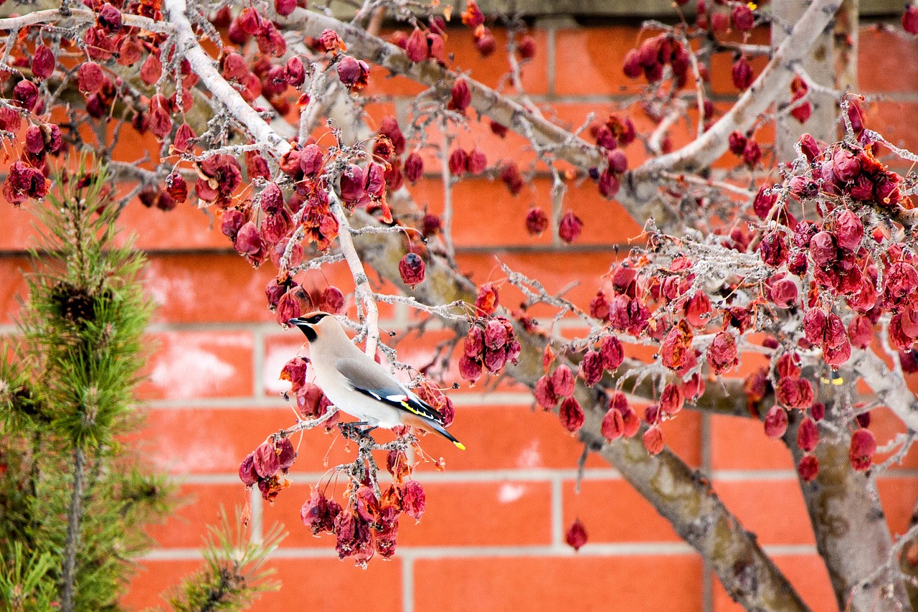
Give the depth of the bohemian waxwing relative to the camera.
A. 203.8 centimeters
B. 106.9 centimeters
B
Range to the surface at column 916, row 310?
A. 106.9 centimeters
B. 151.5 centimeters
A
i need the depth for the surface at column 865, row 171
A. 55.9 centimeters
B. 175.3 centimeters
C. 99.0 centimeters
C
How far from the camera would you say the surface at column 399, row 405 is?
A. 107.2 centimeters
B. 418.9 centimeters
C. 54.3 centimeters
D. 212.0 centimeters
A
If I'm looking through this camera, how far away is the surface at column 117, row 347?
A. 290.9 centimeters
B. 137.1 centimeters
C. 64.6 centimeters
B
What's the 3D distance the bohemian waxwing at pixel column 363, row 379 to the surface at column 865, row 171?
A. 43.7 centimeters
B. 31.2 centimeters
A
